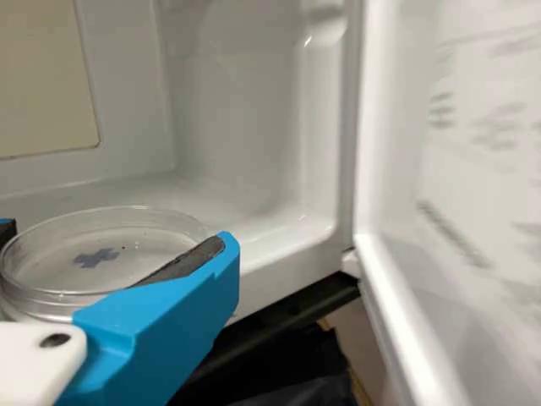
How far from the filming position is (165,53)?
0.407 metres

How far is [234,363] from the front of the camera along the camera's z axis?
9.47 inches

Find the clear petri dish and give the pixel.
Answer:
(80, 277)

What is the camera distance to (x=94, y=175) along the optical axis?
1.352ft

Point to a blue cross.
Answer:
(97, 258)
